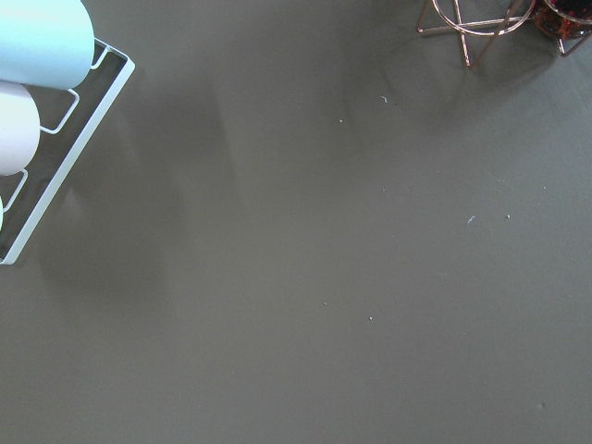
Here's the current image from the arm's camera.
the surface at <511, 380> depth from viewpoint ... 369 millimetres
viewer distance to the surface at <238, 147> ... 407 millimetres
camera-to-surface at <538, 158> distance ... 392 millimetres
depth of the surface at <437, 414> ... 369 millimetres
the surface at <437, 414> / the surface at <511, 380> distance ... 70 millimetres
the surface at <3, 399> camera distance ... 388 millimetres
depth reading for the surface at <280, 166> ... 403 millimetres
distance between the surface at <238, 147> and the surface at <280, 166> ... 45 millimetres
